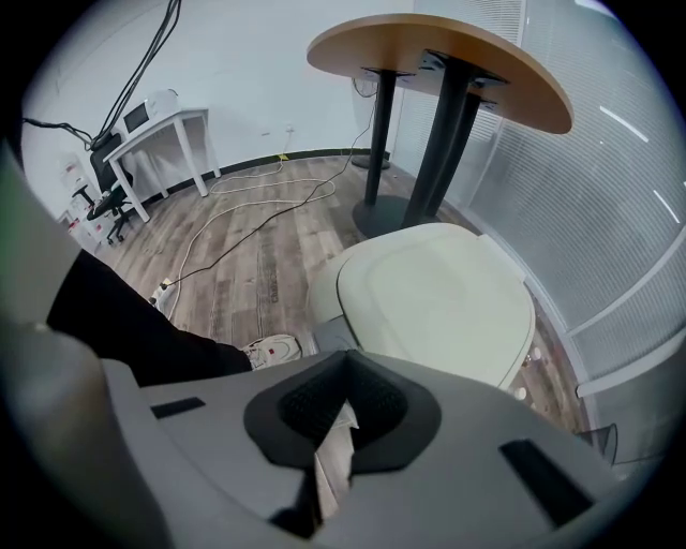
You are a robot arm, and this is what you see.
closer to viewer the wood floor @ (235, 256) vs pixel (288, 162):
The wood floor @ (235, 256).
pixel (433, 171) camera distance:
48 centimetres.
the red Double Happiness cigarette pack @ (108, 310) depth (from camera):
No red Double Happiness cigarette pack visible.
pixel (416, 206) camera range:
60 centimetres.
